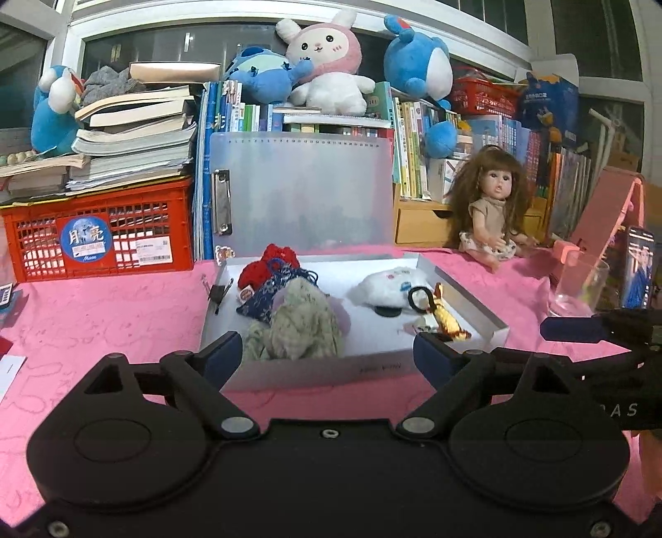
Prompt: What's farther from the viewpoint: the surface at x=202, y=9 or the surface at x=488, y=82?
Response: The surface at x=488, y=82

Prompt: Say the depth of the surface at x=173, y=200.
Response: About 41.3cm

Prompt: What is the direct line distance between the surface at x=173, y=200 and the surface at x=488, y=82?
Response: About 74.6cm

